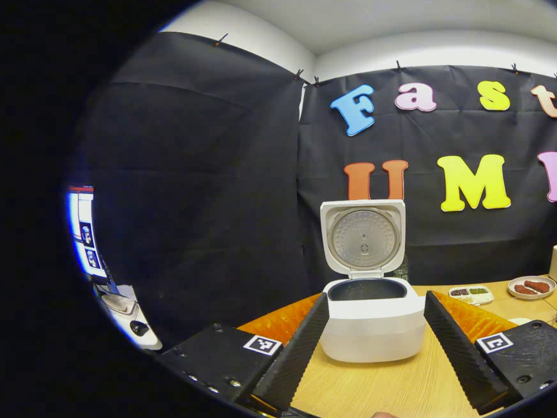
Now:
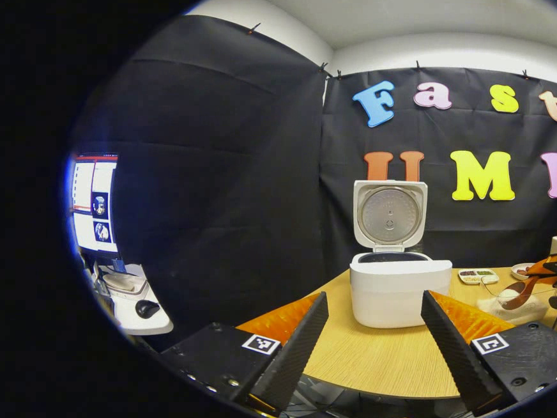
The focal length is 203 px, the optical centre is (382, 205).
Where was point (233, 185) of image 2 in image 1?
[208, 208]
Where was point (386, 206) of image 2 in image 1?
[359, 230]
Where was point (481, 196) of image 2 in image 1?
[474, 205]
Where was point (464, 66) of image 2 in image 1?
[448, 64]
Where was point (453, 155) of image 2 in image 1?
[441, 161]
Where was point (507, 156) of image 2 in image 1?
[500, 159]
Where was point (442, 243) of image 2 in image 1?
[433, 258]
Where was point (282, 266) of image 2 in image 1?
[266, 287]
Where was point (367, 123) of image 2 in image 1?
[346, 132]
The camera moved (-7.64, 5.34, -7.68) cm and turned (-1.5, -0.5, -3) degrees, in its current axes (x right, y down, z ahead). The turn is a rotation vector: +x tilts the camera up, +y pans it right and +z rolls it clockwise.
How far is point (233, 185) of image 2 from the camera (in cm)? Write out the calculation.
Match in image 1: (208, 208)
Lens distortion: too large to triangulate
Depth ~ 67.8 cm
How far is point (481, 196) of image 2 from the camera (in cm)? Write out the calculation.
Match in image 1: (474, 205)
Lens distortion: too large to triangulate
Depth ~ 98.3 cm
